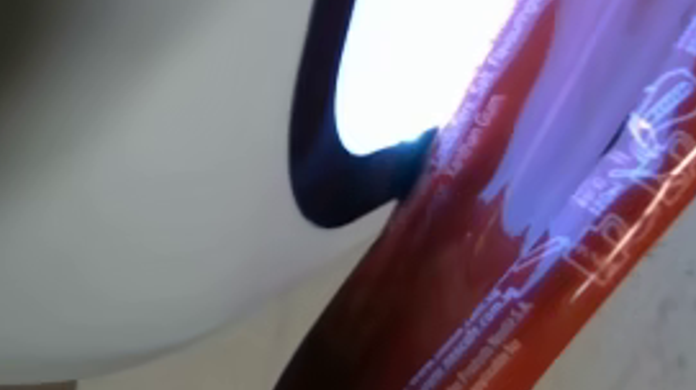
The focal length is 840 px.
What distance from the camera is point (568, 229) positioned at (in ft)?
0.24

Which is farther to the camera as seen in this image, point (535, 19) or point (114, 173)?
point (535, 19)

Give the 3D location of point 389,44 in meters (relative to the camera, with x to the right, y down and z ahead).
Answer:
(0.003, -0.012, 0.067)

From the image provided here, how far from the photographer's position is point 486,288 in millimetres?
74

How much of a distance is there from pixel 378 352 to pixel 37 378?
3.1 cm

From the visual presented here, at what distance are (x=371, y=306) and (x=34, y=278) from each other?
0.112 feet

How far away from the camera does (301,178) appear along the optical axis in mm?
64

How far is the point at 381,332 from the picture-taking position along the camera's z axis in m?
0.08

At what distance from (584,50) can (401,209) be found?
21 mm

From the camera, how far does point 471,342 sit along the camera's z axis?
0.07 meters

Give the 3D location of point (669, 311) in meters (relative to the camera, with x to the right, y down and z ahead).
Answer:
(0.073, 0.027, 0.198)

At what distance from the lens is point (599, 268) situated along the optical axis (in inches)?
2.81

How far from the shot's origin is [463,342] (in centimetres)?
7.3

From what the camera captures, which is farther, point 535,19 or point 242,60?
point 535,19

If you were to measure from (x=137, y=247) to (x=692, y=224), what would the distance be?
16.3cm

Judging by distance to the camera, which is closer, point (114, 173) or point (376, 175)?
point (114, 173)

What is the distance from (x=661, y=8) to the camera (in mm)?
73

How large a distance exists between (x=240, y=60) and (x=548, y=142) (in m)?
0.03

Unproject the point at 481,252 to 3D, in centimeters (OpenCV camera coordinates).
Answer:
(1.1, 0.5, 7.4)

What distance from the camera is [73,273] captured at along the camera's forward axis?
0.05 metres
